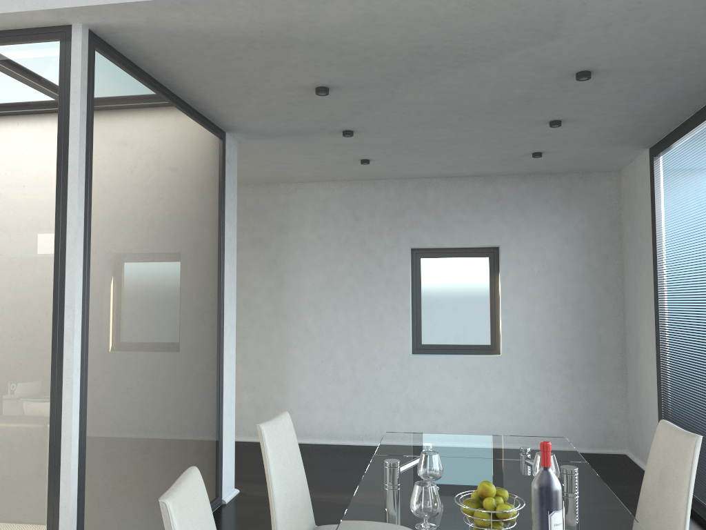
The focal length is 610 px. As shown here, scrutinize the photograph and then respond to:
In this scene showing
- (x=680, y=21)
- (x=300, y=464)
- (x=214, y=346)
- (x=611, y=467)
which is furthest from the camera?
(x=611, y=467)

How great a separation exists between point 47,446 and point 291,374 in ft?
12.3

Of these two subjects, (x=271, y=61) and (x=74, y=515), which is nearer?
(x=74, y=515)

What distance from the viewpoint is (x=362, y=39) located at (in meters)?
2.95

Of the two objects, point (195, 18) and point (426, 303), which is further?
point (426, 303)

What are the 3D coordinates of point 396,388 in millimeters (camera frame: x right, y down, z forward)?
(435, 1249, 6169)

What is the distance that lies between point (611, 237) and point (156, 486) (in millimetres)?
4641

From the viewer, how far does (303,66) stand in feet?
10.8

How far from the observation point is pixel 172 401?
11.9 feet

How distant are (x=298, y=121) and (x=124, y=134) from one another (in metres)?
1.44

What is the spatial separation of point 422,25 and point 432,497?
2034mm

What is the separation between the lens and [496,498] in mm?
1814

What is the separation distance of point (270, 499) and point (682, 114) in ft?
12.1

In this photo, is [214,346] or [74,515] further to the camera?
[214,346]

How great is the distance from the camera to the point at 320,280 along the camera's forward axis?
6.36 meters

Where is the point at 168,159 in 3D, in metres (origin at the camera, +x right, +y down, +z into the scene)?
(-1.09, -0.62, 3.62)

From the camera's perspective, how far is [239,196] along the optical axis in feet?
21.5

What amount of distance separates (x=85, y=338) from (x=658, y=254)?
4.23m

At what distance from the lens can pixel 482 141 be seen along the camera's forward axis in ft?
15.9

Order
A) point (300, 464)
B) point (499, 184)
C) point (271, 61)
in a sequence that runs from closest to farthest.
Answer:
point (300, 464), point (271, 61), point (499, 184)

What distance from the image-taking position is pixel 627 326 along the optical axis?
5.77 meters

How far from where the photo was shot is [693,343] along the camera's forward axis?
13.7ft

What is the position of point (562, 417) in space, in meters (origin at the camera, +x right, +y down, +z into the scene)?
(2.02, 1.47, 5.90)
